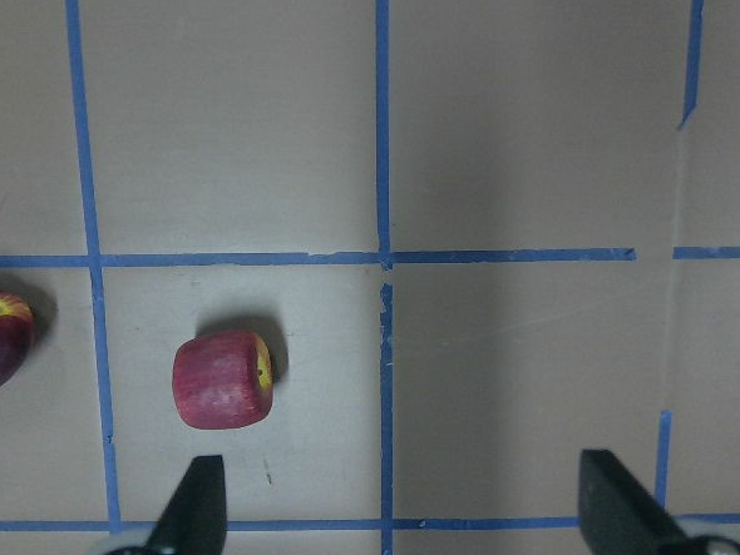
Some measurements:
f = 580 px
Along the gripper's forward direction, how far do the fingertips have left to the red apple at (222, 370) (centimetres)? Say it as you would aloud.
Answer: twenty-six centimetres
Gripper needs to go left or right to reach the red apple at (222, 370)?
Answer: left
